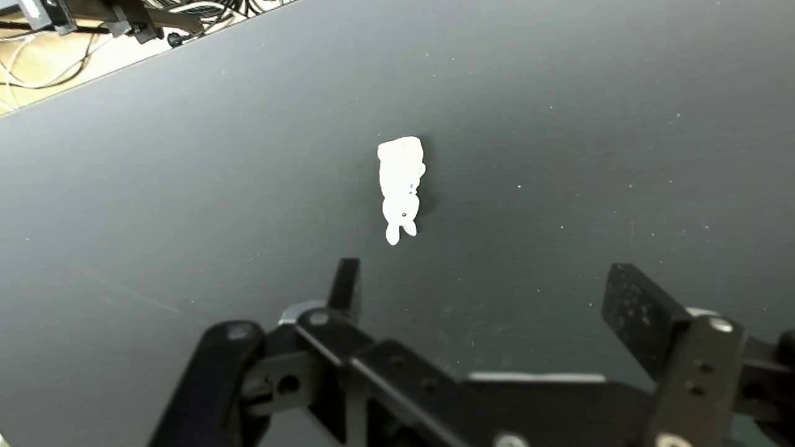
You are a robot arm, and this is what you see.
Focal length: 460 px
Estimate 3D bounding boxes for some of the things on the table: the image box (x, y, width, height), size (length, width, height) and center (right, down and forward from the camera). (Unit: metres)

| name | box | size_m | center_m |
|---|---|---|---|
| white bunny figurine | [382, 194, 37, 52] | [0.049, 0.032, 0.018] | [0.004, -0.005, 0.437] |

